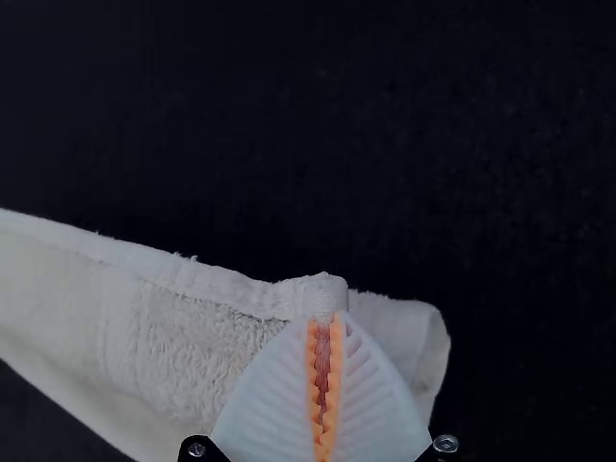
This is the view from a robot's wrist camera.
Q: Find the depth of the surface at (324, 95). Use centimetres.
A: The camera is 25.2 centimetres from the surface at (324, 95).
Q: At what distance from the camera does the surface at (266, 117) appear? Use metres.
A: Approximately 0.267 metres.
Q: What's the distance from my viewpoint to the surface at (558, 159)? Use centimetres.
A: About 19.4 centimetres.
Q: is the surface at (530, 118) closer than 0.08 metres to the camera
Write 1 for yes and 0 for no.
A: 0
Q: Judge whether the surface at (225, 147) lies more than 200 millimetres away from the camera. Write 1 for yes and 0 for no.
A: 1
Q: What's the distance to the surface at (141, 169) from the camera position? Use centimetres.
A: 30.7 centimetres from the camera.
